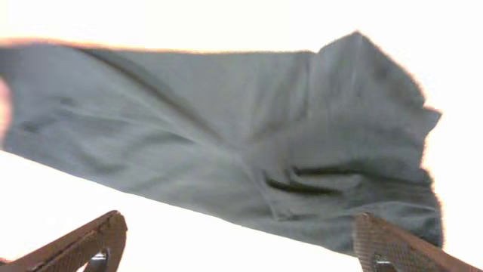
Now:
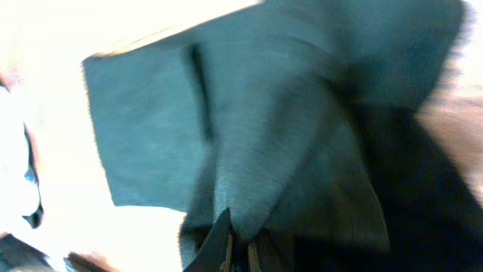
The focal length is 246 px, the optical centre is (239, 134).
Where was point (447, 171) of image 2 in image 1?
[428, 182]
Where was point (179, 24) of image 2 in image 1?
[242, 38]
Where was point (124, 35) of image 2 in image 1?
[178, 32]
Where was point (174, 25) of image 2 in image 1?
[237, 37]
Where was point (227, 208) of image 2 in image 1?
on the gripper
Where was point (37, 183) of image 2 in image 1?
out of view
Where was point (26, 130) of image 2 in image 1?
out of view
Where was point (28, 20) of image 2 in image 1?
out of view
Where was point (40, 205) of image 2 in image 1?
out of view
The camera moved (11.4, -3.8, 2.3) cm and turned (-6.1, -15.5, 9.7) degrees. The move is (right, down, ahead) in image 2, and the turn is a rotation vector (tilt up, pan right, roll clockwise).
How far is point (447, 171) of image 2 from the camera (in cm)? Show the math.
Same point in image 1: (428, 182)
Lens distortion: small
Corrected for the turn = (428, 182) rotated by (6.1, 15.5, -9.7) degrees = (568, 117)
Shift in x = 568 - 447 = 121 px
Pixels from centre = 568 - 239 = 329 px
Depth = (focal length × move right - pixels from centre × move ahead) / shift = (246 × 11.4 - 329 × 2.3) / 121 = (2804.4 - 756.7) / 121 = 2047.7 / 121 = 16.9 cm
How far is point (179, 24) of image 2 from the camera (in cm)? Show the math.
Same point in image 1: (242, 38)
Lens distortion: small
Corrected for the turn = (242, 38) rotated by (6.1, 15.5, -9.7) degrees = (292, -2)
Shift in x = 292 - 179 = 113 px
Pixels from centre = 292 - 239 = 53 px
Depth = (focal length × move right - pixels from centre × move ahead) / shift = (246 × 11.4 - 53 × 2.3) / 113 = (2804.4 - 121.9) / 113 = 2682.5 / 113 = 23.7 cm
